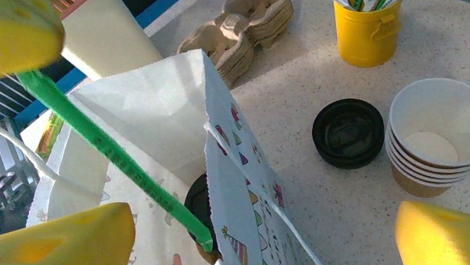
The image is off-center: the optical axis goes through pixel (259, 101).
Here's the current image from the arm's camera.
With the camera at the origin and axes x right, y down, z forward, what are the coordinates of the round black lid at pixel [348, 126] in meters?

(0.119, 0.034, 0.421)

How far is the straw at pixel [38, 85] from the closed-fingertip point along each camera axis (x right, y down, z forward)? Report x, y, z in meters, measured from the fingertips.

(-0.083, -0.040, 0.022)

